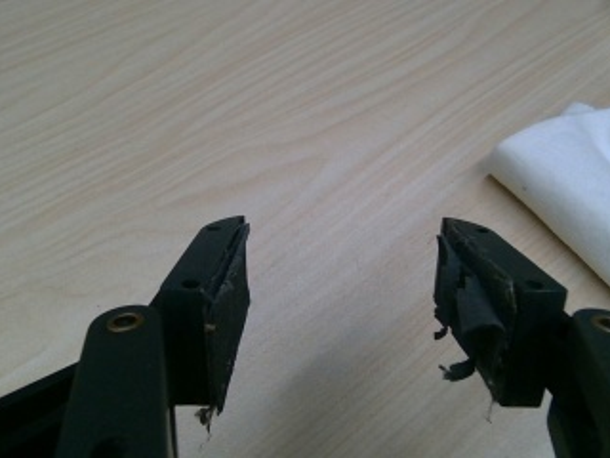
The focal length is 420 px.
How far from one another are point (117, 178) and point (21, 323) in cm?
6.9

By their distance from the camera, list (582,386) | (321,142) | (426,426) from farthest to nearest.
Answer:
1. (321,142)
2. (426,426)
3. (582,386)

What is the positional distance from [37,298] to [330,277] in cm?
10.9

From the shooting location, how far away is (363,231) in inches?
6.38

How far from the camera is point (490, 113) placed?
0.20 m

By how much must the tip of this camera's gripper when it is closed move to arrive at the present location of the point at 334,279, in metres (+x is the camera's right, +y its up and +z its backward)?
(0.000, -0.011, -0.038)

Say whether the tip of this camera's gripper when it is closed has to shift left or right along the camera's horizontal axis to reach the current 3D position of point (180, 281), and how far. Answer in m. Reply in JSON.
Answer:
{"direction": "left", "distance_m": 0.033}

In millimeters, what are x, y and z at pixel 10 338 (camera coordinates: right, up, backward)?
(-103, -39, -145)

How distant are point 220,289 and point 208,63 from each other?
0.598ft

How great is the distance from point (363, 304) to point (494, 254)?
69 mm

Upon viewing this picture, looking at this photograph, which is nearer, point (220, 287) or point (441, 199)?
point (220, 287)

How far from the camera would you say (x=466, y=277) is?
0.289 ft

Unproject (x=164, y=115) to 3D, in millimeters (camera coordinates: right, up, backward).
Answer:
(-69, 56, -203)

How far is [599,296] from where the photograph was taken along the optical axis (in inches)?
5.63

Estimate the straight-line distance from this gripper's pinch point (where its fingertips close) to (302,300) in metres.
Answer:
0.04

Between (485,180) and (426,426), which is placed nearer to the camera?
(426,426)

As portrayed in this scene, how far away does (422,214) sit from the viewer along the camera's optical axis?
0.542ft

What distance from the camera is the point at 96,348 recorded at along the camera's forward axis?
62mm

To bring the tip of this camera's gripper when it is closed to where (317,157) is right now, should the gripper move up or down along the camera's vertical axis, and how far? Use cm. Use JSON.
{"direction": "up", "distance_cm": 3.9}

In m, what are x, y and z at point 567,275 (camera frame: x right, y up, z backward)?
(0.095, -0.017, -0.147)

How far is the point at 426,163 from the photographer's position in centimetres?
18.0

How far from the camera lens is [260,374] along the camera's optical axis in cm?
13.4

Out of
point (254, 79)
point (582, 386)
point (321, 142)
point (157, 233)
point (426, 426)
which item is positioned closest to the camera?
point (582, 386)

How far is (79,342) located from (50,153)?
99 mm

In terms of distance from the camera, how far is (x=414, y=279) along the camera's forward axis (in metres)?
0.15

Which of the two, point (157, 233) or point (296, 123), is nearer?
point (157, 233)

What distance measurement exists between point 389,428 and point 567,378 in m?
0.07
